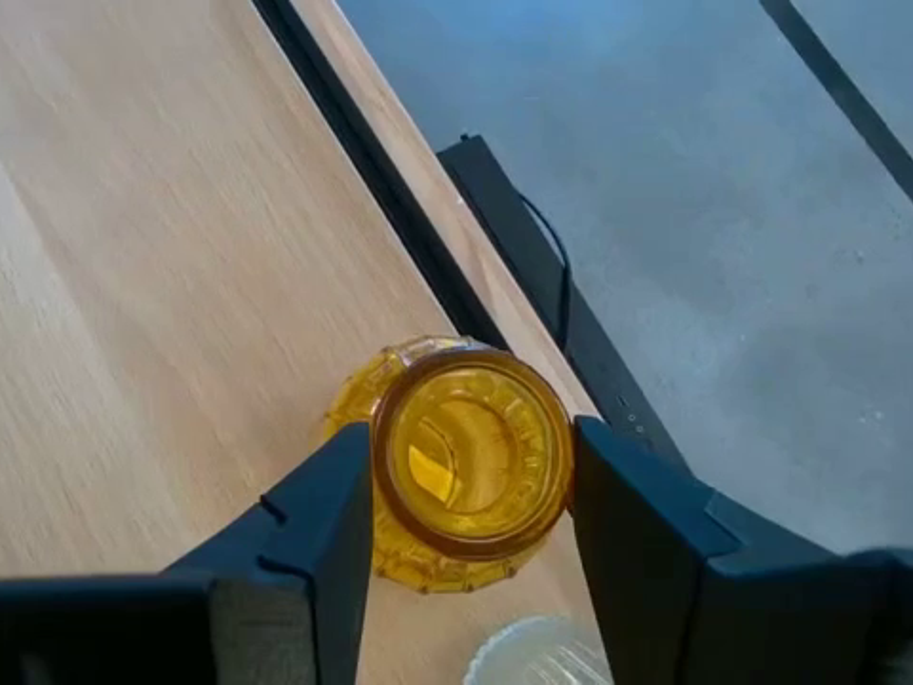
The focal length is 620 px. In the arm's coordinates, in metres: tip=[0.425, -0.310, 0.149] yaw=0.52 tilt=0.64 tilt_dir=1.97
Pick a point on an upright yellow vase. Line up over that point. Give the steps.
Upright yellow vase: pixel (461, 467)
Spot straight below the gripper: (472, 448)
Offset right in the picture: about -0.002 m
Offset up in the picture: about -0.004 m
Picture right, in the arm's axes = (cos(yaw), sin(yaw)) = (cos(0.52), sin(0.52)) = (0.868, 0.497)
Picture up, in the arm's axes = (-sin(yaw), cos(yaw)) = (-0.497, 0.868)
Move = offset right * picture right + offset up * picture up = -0.002 * (0.868, 0.497) + (-0.004) * (-0.497, 0.868) = (0.000, -0.004) m
New position = tip + move = (0.425, -0.310) + (0.000, -0.004) = (0.425, -0.314) m
Distance to move = sqrt(0.000^2 + (-0.004)^2) = 0.004 m
Already lined up (within 0.02 m)? 0.004 < 0.02, so yes
